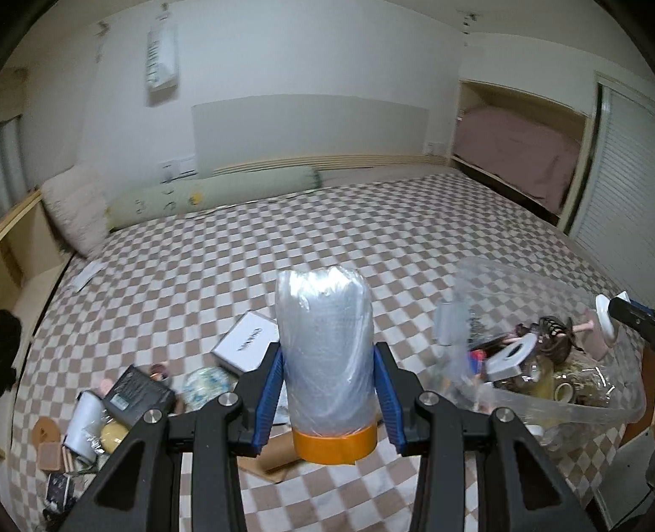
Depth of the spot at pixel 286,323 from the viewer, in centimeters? From the viewpoint of this photo, the spot at pixel 286,323 is 10.6 centimeters away.
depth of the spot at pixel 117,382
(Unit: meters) Looking through the camera, the spot at pixel 117,382 is about 0.287 meters away.
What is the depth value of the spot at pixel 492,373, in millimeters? The camera sees the spot at pixel 492,373 at a depth of 274 millimeters.
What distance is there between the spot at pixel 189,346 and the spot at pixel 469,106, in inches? The vector from the spot at pixel 189,346 to the spot at pixel 469,106 has a length of 70.4 inches.
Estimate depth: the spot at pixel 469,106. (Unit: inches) The spot at pixel 469,106 appears at a camera distance of 47.4 inches.
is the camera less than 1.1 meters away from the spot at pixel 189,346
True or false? true
